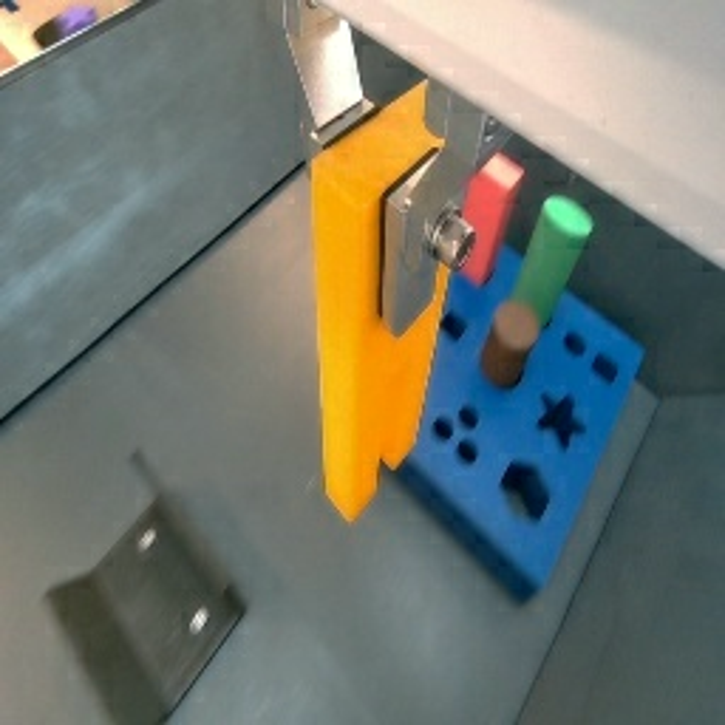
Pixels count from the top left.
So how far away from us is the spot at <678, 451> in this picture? Depth: 419 millimeters.
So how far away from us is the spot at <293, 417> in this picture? Depth: 461 millimeters.
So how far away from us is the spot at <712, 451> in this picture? Depth: 398 millimeters.
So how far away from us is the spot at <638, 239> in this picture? Depth: 441 millimeters.
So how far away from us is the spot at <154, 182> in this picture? Depth: 517 millimeters.
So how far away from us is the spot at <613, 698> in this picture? Depth: 319 millimeters.
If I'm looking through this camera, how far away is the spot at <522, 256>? Around 533 millimeters.
